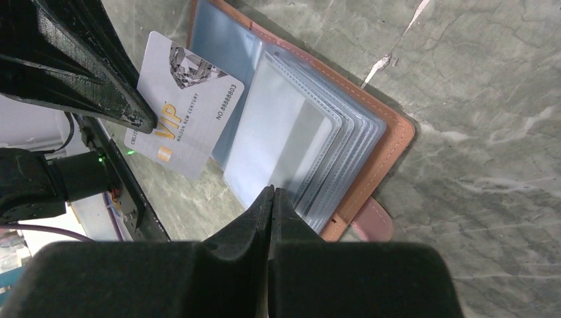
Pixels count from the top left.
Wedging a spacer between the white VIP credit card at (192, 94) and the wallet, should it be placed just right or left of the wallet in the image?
Left

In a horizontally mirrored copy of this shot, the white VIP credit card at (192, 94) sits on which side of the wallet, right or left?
Right

